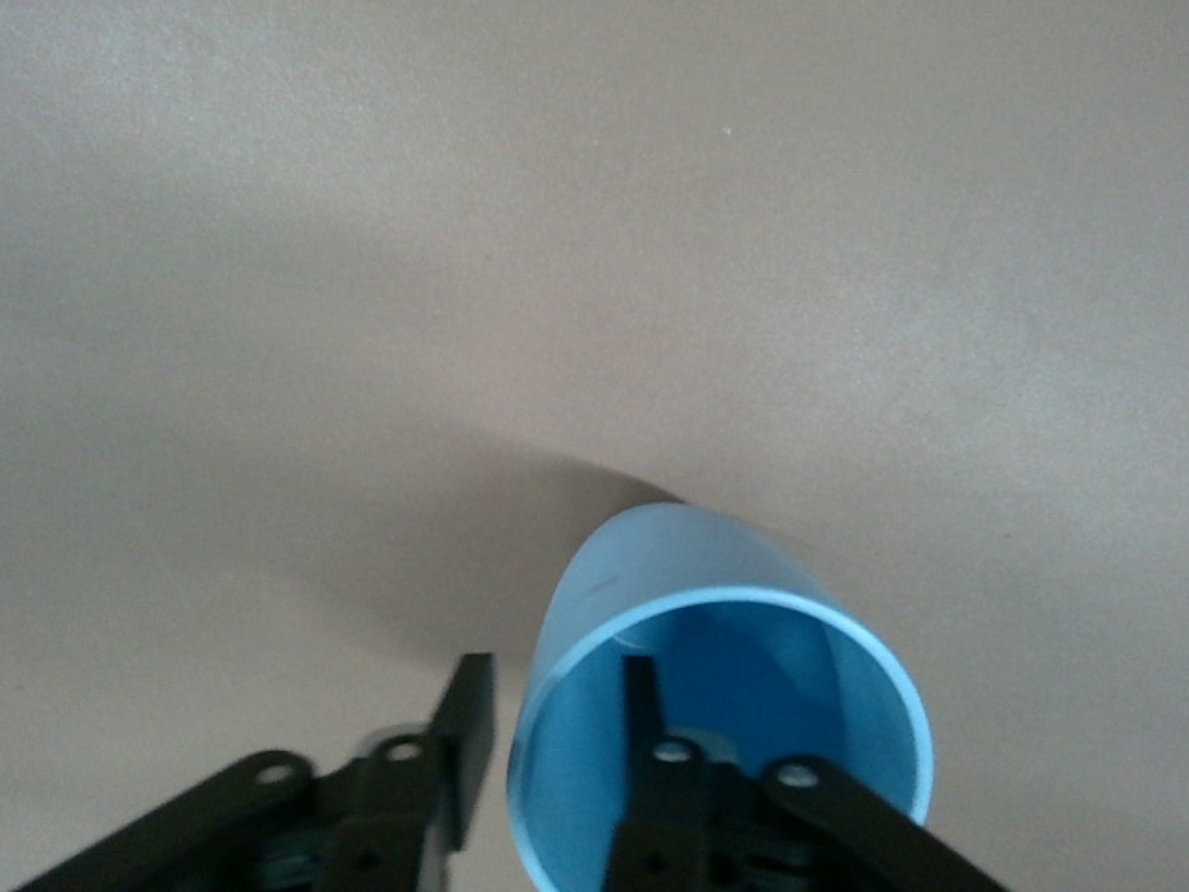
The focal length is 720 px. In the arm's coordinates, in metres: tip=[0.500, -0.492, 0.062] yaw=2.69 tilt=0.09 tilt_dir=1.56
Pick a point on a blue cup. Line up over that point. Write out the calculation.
Blue cup: at (632, 558)
Going straight down, the gripper lands at: (555, 726)
Offset right in the image: about 0.017 m
Offset up in the image: about 0.043 m
Image right, in the arm's axes = (cos(yaw), sin(yaw)) = (cos(2.69), sin(2.69)) = (-0.900, 0.436)
Image up, in the arm's axes = (-sin(yaw), cos(yaw)) = (-0.436, -0.900)
Move = offset right * image right + offset up * image up = 0.017 * (-0.900, 0.436) + 0.043 * (-0.436, -0.900) = (-0.034, -0.031) m
Target = tip + move = (0.500, -0.492) + (-0.034, -0.031) = (0.466, -0.523) m
Length of the move = sqrt((-0.034)^2 + (-0.031)^2) = 0.046 m
Lined up to begin with (within 0.02 m)? 0.046 >= 0.02, so no
